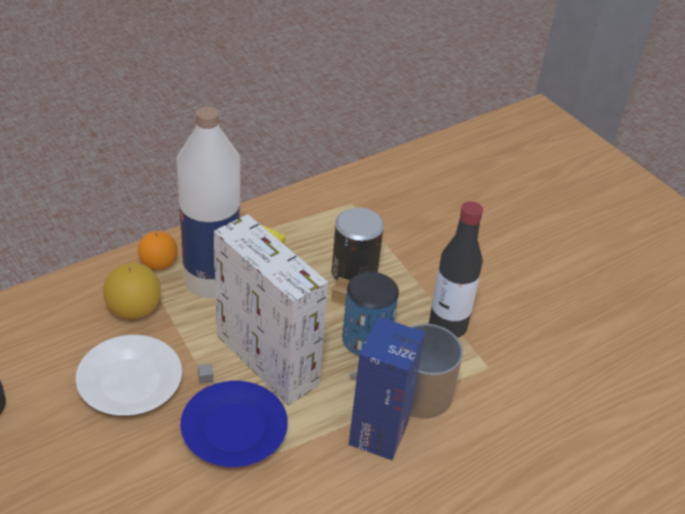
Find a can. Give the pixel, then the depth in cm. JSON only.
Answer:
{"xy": [367, 306], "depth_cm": 136.0}

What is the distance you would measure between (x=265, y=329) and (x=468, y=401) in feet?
1.017

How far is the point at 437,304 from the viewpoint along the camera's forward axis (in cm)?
144.1

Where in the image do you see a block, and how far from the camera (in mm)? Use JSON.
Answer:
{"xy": [205, 373], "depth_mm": 1364}

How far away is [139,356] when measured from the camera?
4.588 feet

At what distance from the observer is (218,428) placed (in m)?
1.317

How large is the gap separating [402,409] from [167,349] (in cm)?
36.7

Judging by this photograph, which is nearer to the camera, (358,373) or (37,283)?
(358,373)

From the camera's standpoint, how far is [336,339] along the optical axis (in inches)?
57.33

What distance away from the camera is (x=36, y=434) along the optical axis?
1.295 meters

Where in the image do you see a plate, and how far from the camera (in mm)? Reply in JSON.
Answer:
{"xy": [128, 374], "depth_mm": 1375}

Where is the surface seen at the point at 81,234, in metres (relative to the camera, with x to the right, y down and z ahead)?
(-0.678, -0.059, 2.537)

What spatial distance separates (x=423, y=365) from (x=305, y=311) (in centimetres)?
25.0

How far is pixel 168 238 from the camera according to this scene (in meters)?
1.514

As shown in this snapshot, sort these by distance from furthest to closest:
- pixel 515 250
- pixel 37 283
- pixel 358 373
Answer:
1. pixel 515 250
2. pixel 37 283
3. pixel 358 373

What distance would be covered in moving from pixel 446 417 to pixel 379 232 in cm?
29.7

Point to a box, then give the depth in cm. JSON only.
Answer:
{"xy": [269, 308], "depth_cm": 127.5}

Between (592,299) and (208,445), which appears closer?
(208,445)

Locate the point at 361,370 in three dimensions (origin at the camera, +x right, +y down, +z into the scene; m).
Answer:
(0.023, 0.140, 1.210)

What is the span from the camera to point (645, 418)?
4.556ft

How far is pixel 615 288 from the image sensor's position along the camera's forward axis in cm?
158.0
